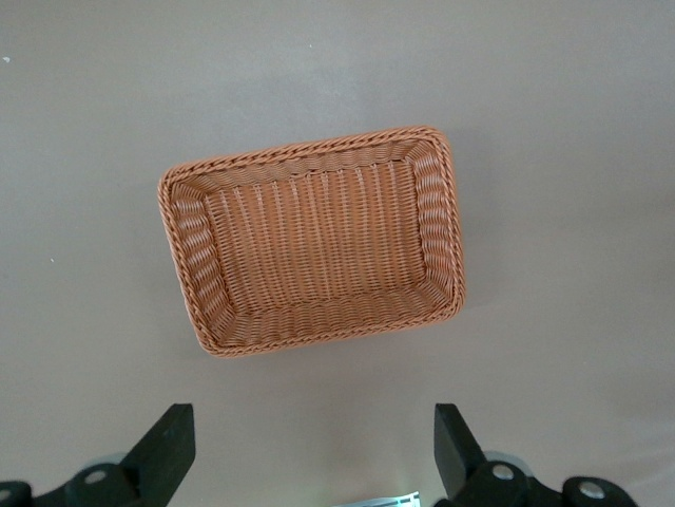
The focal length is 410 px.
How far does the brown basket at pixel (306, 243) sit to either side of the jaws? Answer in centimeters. left 3.6
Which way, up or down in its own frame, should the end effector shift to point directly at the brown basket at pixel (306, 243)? up
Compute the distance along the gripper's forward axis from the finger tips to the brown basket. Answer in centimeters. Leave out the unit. 38.7
